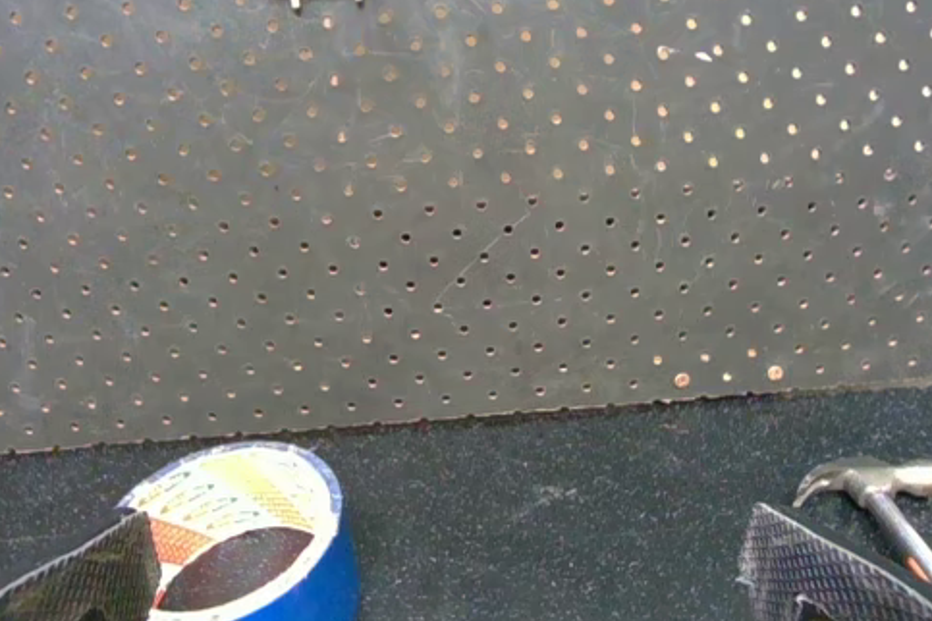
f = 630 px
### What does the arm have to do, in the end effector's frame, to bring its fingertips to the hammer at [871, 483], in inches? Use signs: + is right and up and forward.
(+7.2, -4.7, +5.5)

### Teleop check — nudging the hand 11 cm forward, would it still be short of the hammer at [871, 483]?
yes

